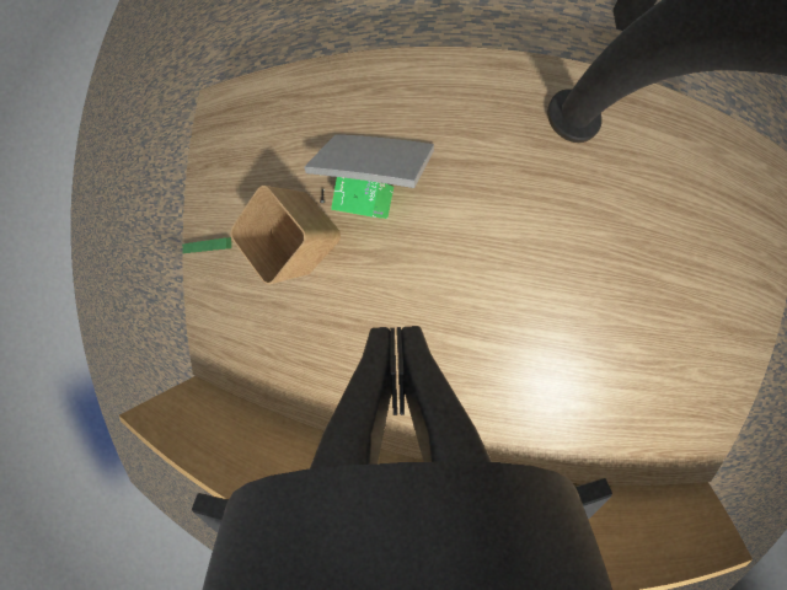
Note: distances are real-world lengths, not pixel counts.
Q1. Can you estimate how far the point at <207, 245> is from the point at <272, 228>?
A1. 19.5cm.

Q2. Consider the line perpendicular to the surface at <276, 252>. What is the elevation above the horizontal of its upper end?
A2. 1°.

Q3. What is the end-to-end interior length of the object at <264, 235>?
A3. 12.1cm.

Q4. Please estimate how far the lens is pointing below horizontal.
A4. 70°.

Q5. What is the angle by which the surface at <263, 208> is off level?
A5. 90°.

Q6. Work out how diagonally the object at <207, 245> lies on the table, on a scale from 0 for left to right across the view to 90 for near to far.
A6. 2°.

